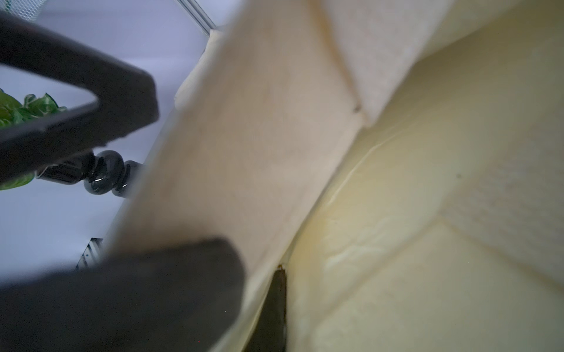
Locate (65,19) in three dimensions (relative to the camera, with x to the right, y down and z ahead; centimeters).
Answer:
(-48.5, -31.4, 43.7)

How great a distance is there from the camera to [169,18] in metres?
0.573

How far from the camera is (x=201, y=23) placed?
2.055 feet

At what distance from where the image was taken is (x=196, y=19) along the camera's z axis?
617 mm

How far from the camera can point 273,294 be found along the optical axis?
2.98 inches

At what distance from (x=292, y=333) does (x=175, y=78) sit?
0.737 meters

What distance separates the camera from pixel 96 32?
1.564 feet

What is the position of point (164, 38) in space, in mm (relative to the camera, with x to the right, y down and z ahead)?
(-349, -362, 577)

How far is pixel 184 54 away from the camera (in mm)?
628

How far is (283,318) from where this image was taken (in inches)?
2.76

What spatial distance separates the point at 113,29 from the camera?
49.6cm

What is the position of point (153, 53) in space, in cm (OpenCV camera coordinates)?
(-37.5, -31.6, 56.9)

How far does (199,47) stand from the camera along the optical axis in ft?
2.150
